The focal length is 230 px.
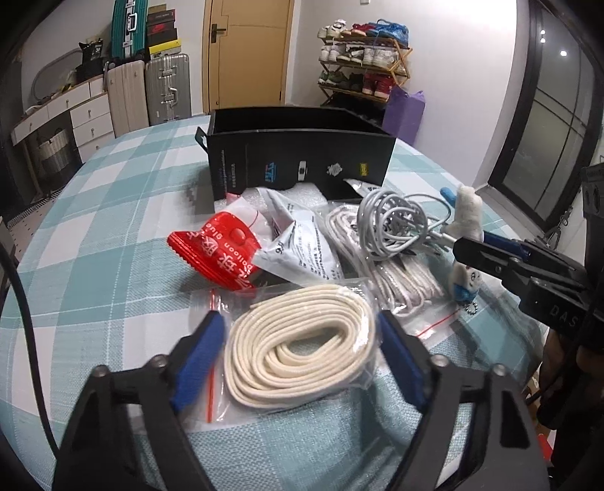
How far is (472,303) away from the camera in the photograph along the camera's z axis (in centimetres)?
15.5

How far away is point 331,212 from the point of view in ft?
0.563

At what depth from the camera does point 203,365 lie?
82 millimetres

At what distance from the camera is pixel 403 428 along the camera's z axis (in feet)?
0.297

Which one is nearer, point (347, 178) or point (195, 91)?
point (347, 178)

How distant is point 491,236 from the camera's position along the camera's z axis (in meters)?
0.148

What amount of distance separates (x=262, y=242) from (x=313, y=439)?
0.120 meters

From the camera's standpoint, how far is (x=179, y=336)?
11.8 centimetres

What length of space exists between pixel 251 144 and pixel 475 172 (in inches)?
59.12

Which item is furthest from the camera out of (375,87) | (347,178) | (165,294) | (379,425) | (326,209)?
(375,87)

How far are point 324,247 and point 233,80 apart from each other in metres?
2.522

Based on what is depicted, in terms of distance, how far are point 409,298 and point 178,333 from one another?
14.3cm

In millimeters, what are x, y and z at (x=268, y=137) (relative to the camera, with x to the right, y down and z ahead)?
(-25, -90, 167)

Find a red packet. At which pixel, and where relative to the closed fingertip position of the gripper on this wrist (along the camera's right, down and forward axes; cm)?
(219, 253), offset (-4.5, -3.3, -0.6)

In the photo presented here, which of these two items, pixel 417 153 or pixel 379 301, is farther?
pixel 417 153

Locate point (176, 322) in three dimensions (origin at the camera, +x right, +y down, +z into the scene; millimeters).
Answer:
(-77, 44, 124)

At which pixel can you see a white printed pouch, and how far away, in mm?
[302, 245], 133 mm

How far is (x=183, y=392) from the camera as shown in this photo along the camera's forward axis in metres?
0.061

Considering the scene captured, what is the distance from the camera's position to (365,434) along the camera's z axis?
0.089m
